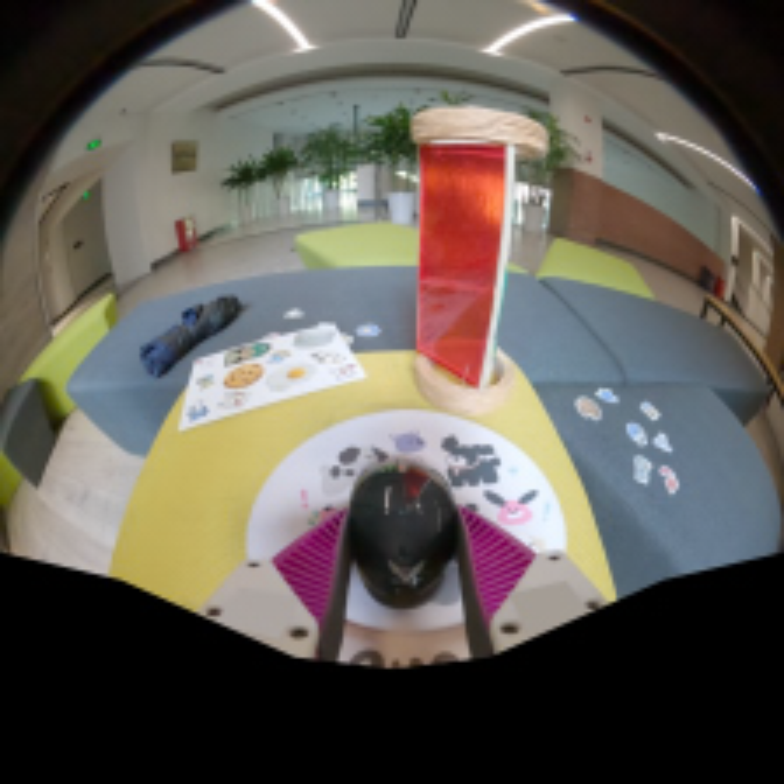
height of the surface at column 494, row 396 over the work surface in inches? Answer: 0.6 inches
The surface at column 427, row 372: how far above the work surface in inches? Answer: 0.9 inches
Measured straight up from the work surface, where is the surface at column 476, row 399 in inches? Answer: 0.6 inches
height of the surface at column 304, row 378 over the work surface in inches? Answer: 0.0 inches
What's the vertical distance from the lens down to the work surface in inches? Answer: 7.7 inches
